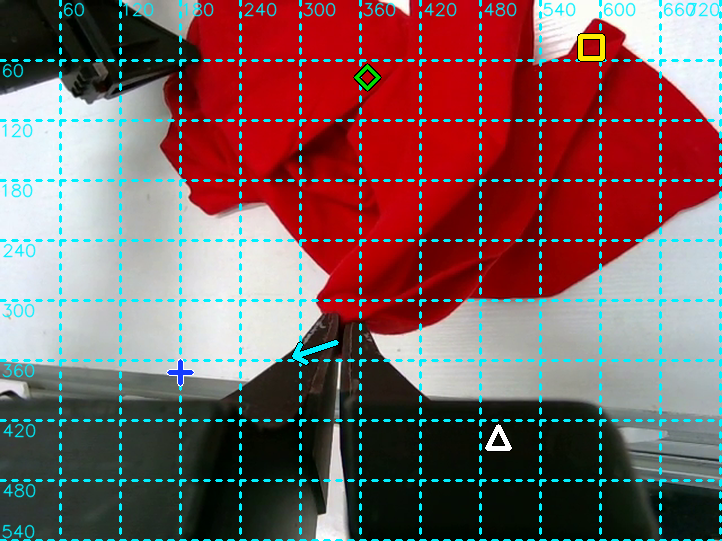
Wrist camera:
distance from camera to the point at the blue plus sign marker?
About 500 mm.
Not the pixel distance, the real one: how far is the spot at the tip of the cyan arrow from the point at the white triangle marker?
About 75 mm.
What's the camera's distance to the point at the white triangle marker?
About 33 mm.
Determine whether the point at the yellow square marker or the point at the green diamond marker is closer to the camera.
The point at the yellow square marker.
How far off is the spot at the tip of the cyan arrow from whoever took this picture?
About 103 mm.
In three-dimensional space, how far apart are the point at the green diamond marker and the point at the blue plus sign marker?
About 374 mm.
